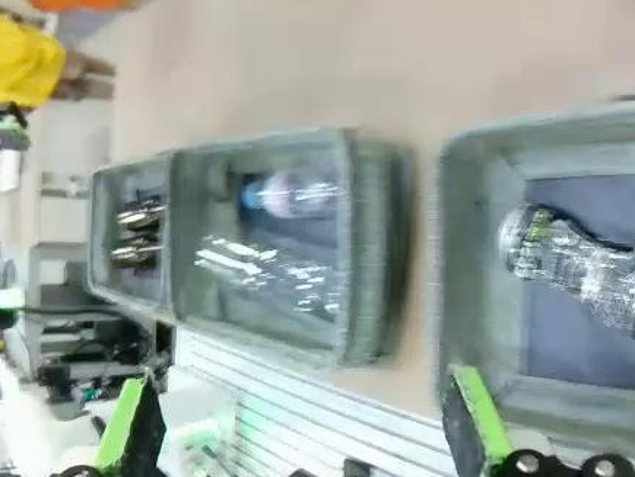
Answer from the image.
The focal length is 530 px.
The depth at pixel [304, 420] is 80.0 centimeters.
Given pixel [412, 304] and pixel [29, 238], the farther one from the lens is pixel [29, 238].
The distance from pixel [304, 420] to pixel [412, 304] is 38.8 centimeters.
